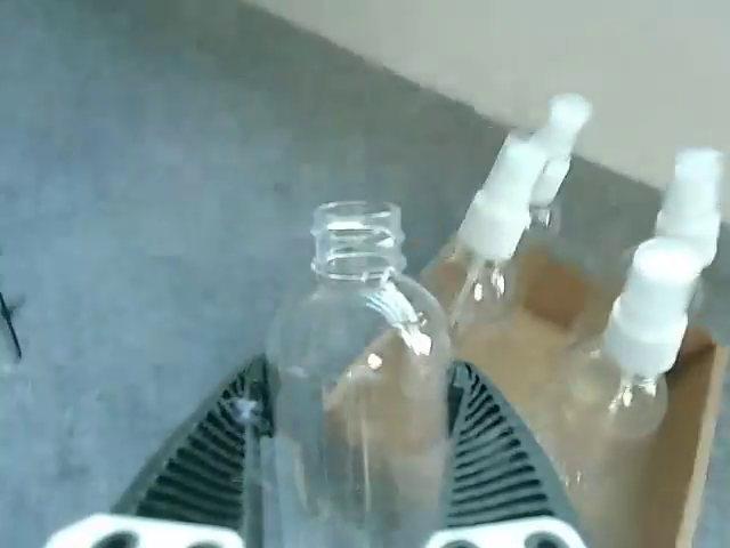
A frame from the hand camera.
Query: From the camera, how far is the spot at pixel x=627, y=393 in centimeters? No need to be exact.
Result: The image puts the spot at pixel x=627, y=393 at a depth of 18 centimeters.
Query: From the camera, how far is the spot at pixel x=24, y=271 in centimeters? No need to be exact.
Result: The image puts the spot at pixel x=24, y=271 at a depth of 30 centimeters.
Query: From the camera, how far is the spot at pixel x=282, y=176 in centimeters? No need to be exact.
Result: The image puts the spot at pixel x=282, y=176 at a depth of 38 centimeters.
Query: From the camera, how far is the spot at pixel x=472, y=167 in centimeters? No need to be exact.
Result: The image puts the spot at pixel x=472, y=167 at a depth of 40 centimeters.
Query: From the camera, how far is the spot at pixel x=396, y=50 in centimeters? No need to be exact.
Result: The image puts the spot at pixel x=396, y=50 at a depth of 47 centimeters.
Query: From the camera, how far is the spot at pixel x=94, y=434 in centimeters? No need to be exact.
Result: The image puts the spot at pixel x=94, y=434 at a depth of 24 centimeters.
